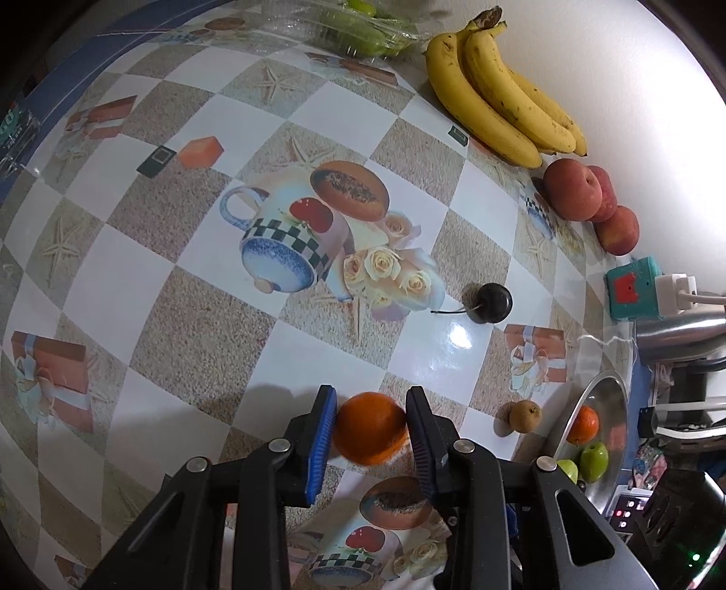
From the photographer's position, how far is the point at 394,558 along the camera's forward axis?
13.9 cm

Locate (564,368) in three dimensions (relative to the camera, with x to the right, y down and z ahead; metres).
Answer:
(0.190, 0.047, 0.218)

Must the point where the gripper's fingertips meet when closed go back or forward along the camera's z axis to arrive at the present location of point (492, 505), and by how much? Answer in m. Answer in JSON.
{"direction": "back", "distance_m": 0.078}

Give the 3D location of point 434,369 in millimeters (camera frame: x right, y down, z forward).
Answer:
(41, 31, 168)

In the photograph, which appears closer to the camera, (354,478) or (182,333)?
(182,333)

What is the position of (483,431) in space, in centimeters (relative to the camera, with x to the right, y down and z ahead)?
(8.3, 8.0, 17.7)

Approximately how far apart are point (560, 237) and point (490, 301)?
16.5 centimetres

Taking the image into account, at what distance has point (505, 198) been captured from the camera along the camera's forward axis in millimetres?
211

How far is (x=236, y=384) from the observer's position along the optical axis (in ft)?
0.420

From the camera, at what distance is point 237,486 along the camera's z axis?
0.065 metres

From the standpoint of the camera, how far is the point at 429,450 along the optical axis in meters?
0.081

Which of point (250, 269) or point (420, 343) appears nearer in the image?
point (250, 269)

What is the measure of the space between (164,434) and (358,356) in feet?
0.386

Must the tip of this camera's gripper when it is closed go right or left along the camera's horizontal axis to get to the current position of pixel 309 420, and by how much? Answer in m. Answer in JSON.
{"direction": "left", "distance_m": 0.020}

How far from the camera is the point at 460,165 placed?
19.7 cm

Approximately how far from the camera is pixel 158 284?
0.388 ft

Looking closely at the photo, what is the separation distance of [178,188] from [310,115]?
105 millimetres

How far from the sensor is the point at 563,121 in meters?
0.194

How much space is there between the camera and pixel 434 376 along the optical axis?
0.167 meters

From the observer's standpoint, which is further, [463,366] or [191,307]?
[463,366]

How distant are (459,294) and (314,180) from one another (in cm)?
12.0

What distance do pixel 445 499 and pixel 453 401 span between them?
0.358 feet

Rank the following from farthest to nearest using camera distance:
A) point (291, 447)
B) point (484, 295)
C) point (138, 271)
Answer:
point (484, 295)
point (138, 271)
point (291, 447)

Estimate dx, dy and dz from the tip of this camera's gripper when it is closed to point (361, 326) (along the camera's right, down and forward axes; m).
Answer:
(-0.003, -0.031, 0.025)

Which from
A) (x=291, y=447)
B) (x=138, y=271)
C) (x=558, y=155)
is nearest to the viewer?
(x=291, y=447)

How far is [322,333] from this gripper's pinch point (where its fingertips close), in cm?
4.0

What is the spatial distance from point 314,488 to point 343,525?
97 mm
